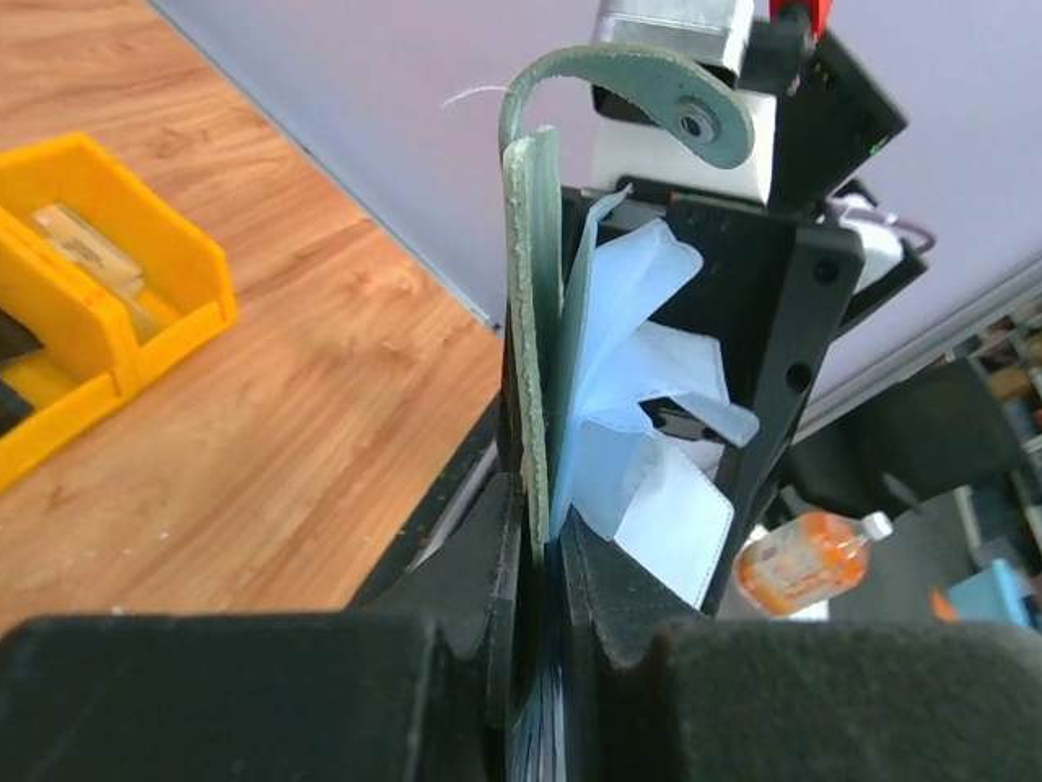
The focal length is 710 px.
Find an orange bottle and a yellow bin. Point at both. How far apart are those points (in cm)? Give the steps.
Orange bottle: pixel (801, 566), depth ≈ 89.7 cm
Yellow bin: pixel (54, 171), depth ≈ 54.3 cm
Offset in the image plane ≈ 81.1 cm
Depth offset = 89.7 - 54.3 = 35.4 cm
Straight-line distance = √(offset in the image plane² + depth offset²) = √(81.1² + 35.4²) = 88.5 cm
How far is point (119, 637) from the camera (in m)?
0.03
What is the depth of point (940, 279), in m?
0.80
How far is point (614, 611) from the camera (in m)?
0.08
